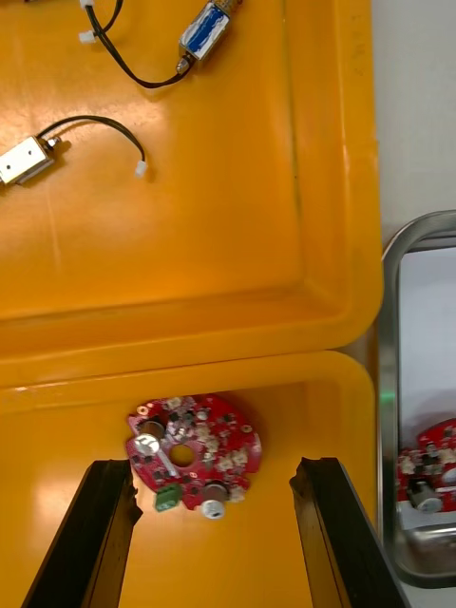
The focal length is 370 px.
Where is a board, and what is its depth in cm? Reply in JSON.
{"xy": [191, 451], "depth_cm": 25.8}
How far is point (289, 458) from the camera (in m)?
0.26
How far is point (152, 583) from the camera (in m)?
0.28
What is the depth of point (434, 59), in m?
0.22
